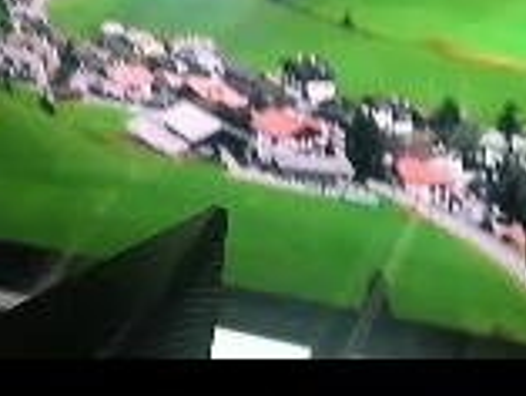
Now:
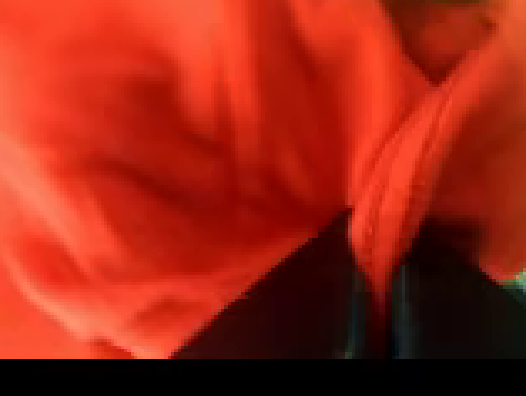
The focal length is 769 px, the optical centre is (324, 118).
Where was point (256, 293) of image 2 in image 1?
on the gripper
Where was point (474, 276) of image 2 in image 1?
on the gripper
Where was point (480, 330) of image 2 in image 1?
on the gripper
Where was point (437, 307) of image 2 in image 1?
on the gripper
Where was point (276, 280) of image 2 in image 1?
on the gripper
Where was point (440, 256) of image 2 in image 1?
on the gripper
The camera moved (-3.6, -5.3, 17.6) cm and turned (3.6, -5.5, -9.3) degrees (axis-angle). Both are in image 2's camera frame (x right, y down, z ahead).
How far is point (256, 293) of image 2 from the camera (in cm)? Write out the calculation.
Match in image 1: it moves with the camera, so can't triangulate
Estimated depth ≈ 11.9 cm
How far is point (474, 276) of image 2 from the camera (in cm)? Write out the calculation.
Match in image 1: it moves with the camera, so can't triangulate
Estimated depth ≈ 12.7 cm
